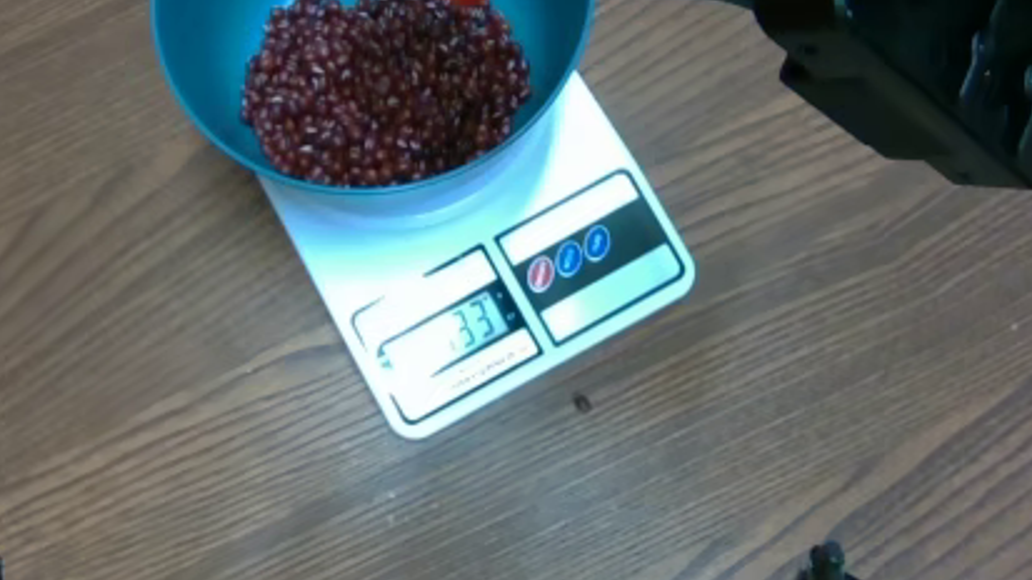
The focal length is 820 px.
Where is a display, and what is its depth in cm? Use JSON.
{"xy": [458, 331], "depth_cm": 36.0}
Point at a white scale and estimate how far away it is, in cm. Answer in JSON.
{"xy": [486, 273], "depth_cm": 36.1}
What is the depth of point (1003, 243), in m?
0.367
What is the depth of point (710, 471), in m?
0.357
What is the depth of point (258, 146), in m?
0.347
